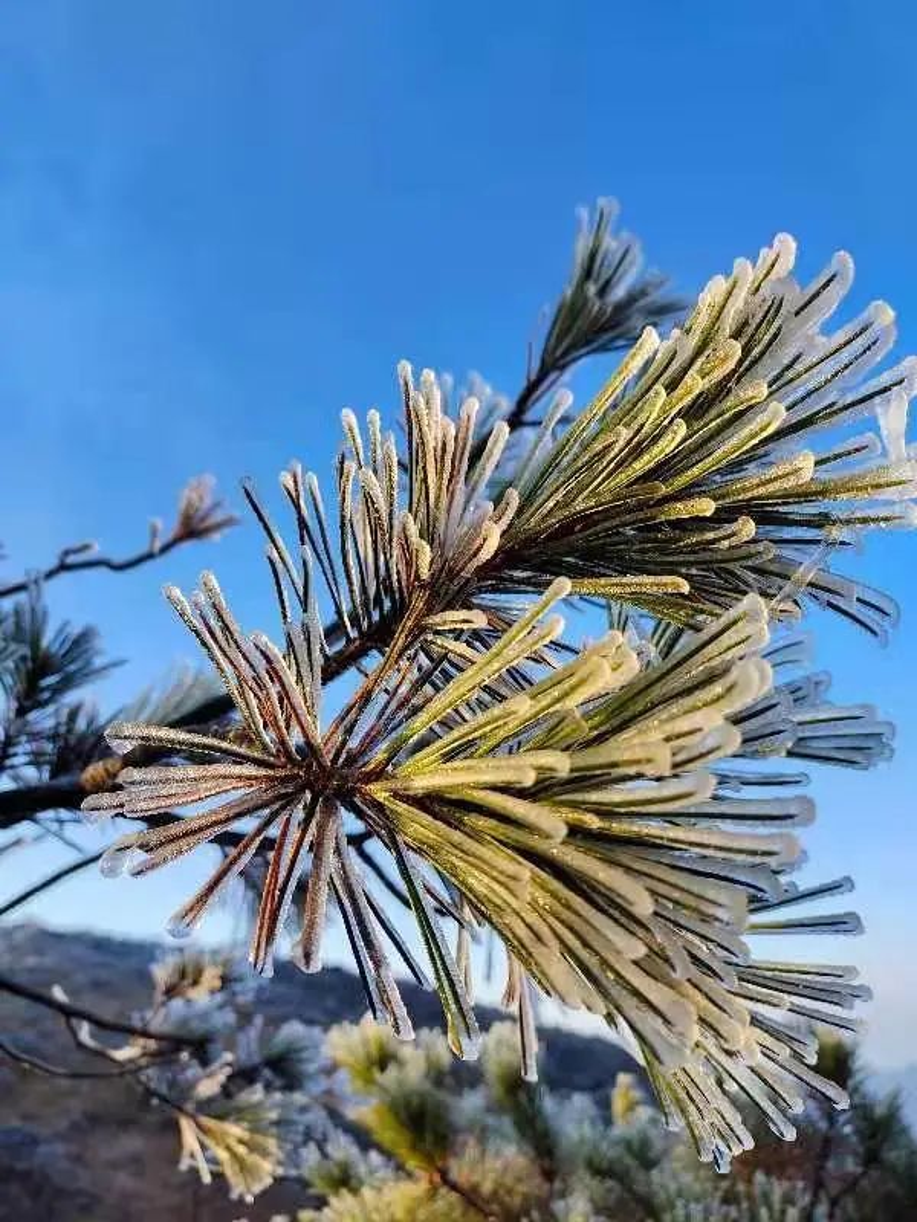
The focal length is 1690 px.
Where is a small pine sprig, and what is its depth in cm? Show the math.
Pixel: (520, 840)
Edge pixels: (123, 724), (856, 987)
Apparent span = √((856 - 123)² + (987 - 724)²) = 779 px
Physical span ≈ 20.0 cm
Depth = focal length · physical span / apparent span = 1690 · 20.0 / 779 = 43.4 cm
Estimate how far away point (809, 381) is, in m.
0.507
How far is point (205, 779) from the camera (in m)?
0.459
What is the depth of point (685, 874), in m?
0.406
